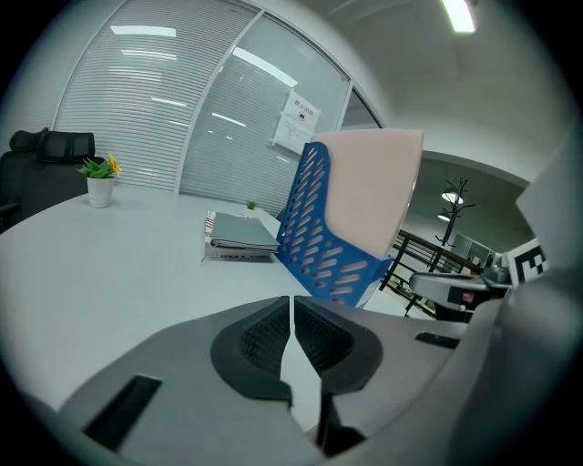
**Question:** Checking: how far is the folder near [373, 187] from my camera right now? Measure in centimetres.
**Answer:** 18.6 cm

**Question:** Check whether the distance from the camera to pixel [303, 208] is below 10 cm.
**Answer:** no

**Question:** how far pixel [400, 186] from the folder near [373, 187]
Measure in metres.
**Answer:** 0.039 m

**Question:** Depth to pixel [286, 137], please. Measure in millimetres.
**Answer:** 887 mm

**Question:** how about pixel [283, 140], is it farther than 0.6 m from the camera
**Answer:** yes

